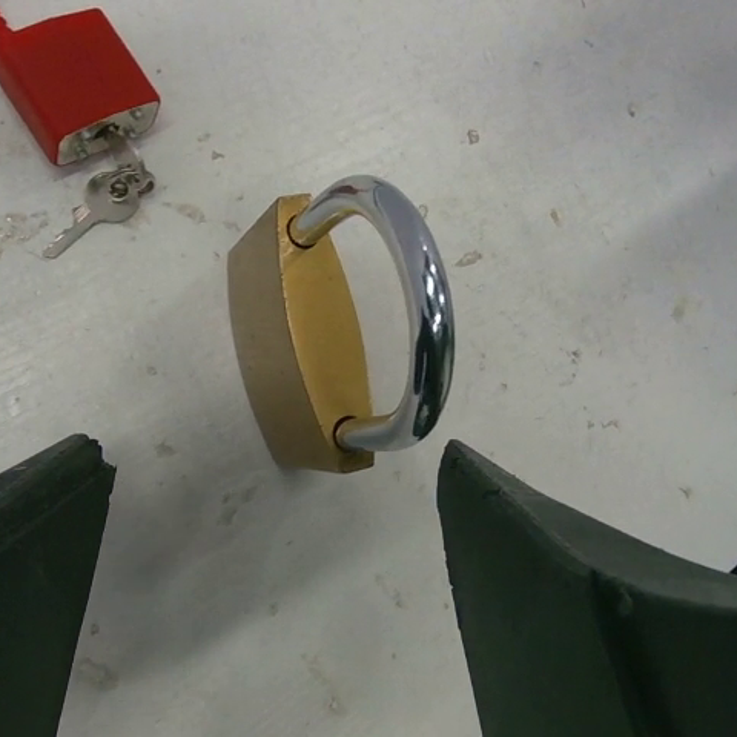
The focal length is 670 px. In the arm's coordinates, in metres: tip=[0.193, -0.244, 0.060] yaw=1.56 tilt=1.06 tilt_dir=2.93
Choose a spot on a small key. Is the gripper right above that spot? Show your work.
Small key: at (109, 206)
Spot straight below the gripper: (216, 455)
Offset right in the picture ≈ -0.034 m
Offset up in the picture ≈ 0.071 m
Picture right, in the arm's axes = (cos(yaw), sin(yaw)) = (cos(1.56), sin(1.56)) = (0.011, 1.000)
Picture up, in the arm's axes = (-sin(yaw), cos(yaw)) = (-1.000, 0.011)
Move = offset right · picture right + offset up · picture up = -0.034 · (0.011, 1.000) + 0.071 · (-1.000, 0.011) = (-0.071, -0.033) m
New position = tip + move = (0.193, -0.244) + (-0.071, -0.033) = (0.122, -0.277) m
Length of the move = √((-0.071)² + (-0.033)²) = 0.078 m
Lined up (within 0.02 m)? 0.078 ≥ 0.02, so no
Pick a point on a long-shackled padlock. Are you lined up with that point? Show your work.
Long-shackled padlock: at (295, 326)
Spot straight below the gripper: (216, 455)
Offset right in the picture ≈ 0.006 m
Offset up in the picture ≈ 0.028 m
Picture right, in the arm's axes = (cos(yaw), sin(yaw)) = (cos(1.56), sin(1.56)) = (0.011, 1.000)
Picture up, in the arm's axes = (-sin(yaw), cos(yaw)) = (-1.000, 0.011)
Move = offset right · picture right + offset up · picture up = 0.006 · (0.011, 1.000) + 0.028 · (-1.000, 0.011) = (-0.028, 0.006) m
New position = tip + move = (0.193, -0.244) + (-0.028, 0.006) = (0.165, -0.238) m
Length of the move = √((-0.028)² + 0.006²) = 0.029 m
Lined up (within 0.02 m)? 0.029 ≥ 0.02, so no
